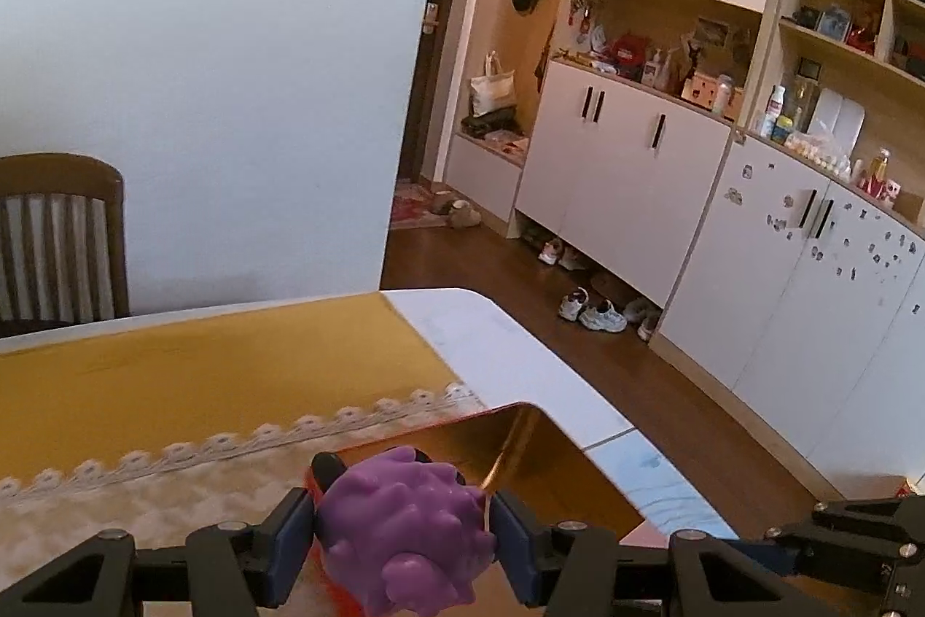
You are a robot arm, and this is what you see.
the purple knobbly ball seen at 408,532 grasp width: 4.5 cm.
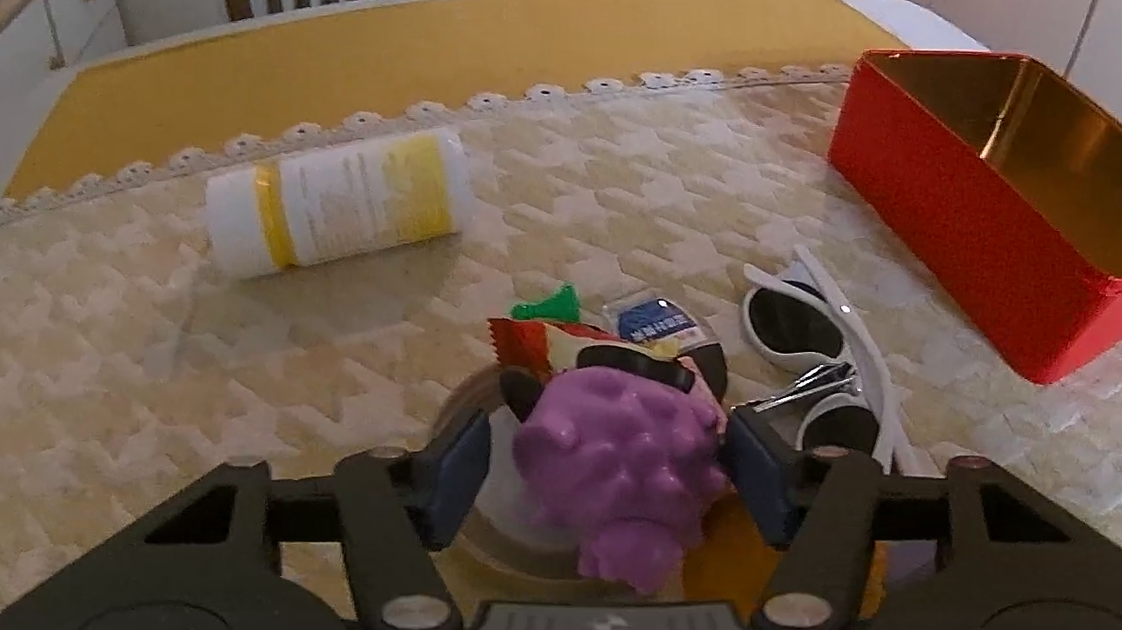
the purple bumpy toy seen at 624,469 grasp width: 4.8 cm.
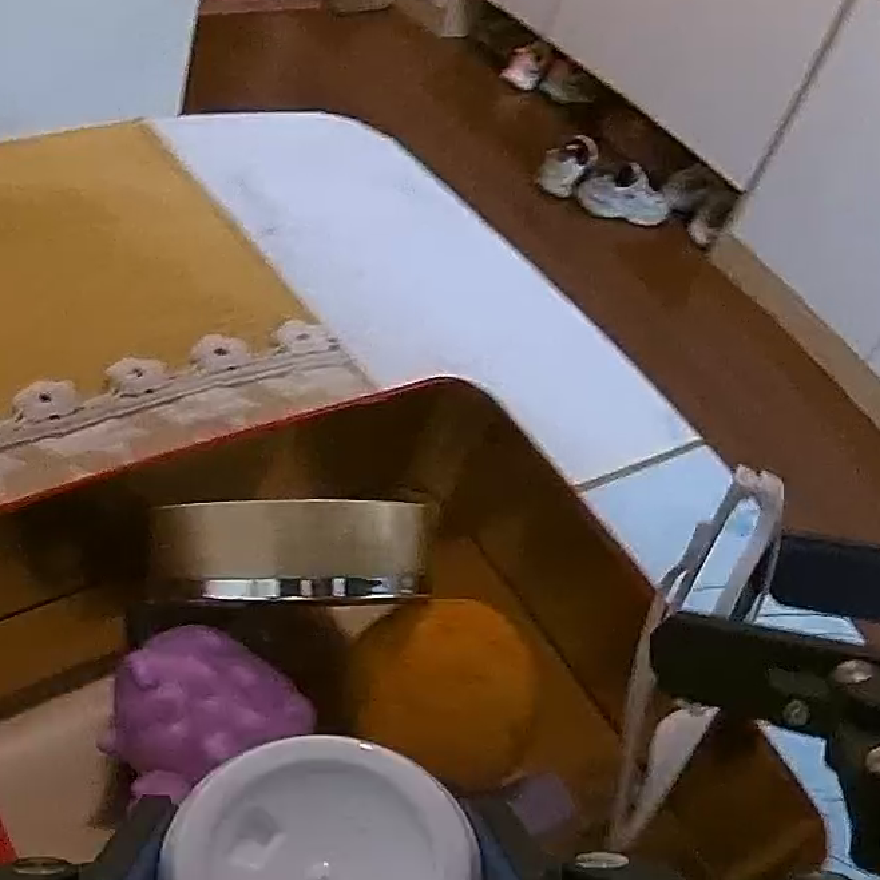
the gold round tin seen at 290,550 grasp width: 2.4 cm.
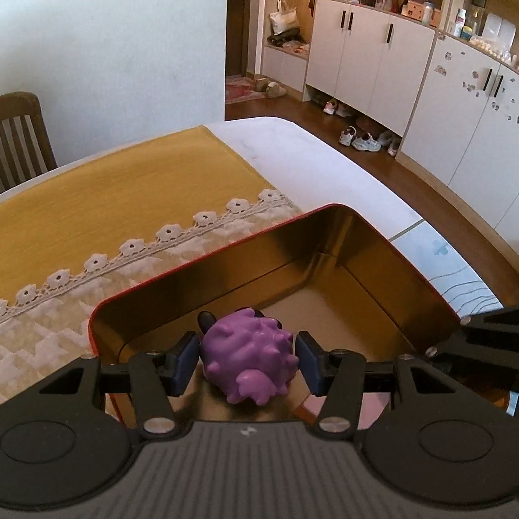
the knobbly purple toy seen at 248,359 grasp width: 4.5 cm.
